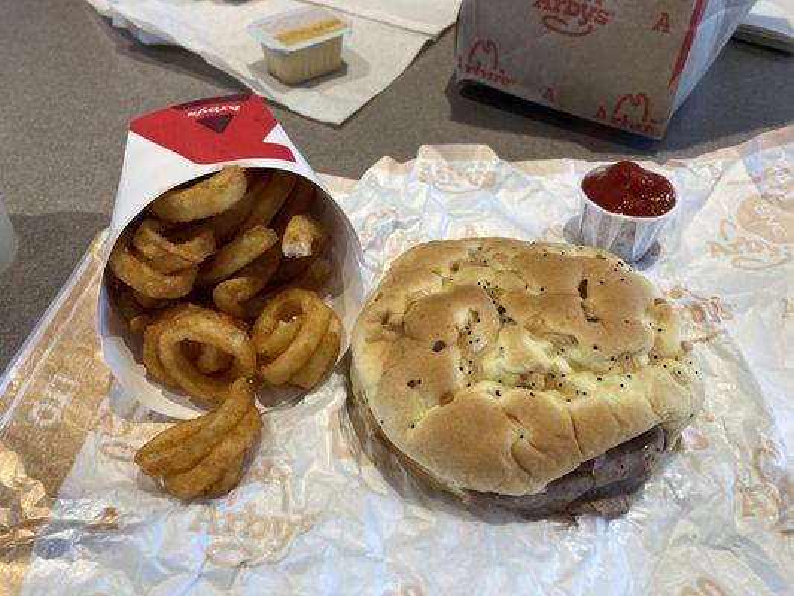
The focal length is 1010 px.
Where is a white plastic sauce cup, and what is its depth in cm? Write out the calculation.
Position in the image: (620, 230)
Opposite edges: (580, 224), (657, 234)
Apparent size = √((657 − 580)² + (234 − 224)²) = 78 px
Actual size ≈ 3.3 cm
Distance from the camera = focal length × actual size / apparent size = 1010 × 3.3 / 78 = 42.7 cm
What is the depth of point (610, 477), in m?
0.34
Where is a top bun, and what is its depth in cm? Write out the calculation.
Position in the image: (516, 361)
Opposite edges: (352, 364), (691, 361)
Apparent size = √((691 − 352)² + (364 − 361)²) = 339 px
Actual size ≈ 11.5 cm
Distance from the camera = focal length × actual size / apparent size = 1010 × 11.5 / 339 = 34.3 cm
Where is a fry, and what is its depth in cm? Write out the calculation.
Position in the image: (200, 435)
Opposite edges: (149, 474), (252, 394)
Apparent size = √((252 − 149)² + (474 − 394)²) = 130 px
Actual size ≈ 4.4 cm
Distance from the camera = focal length × actual size / apparent size = 1010 × 4.4 / 130 = 34.2 cm
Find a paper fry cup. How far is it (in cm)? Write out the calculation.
Position in the image: (186, 161)
Opposite edges: (178, 417), (237, 96)
Apparent size = √((237 − 178)² + (417 − 96)²) = 326 px
Actual size ≈ 11.8 cm
Distance from the camera = focal length × actual size / apparent size = 1010 × 11.8 / 326 = 36.6 cm
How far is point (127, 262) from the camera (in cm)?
35.1
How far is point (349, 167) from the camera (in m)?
0.50
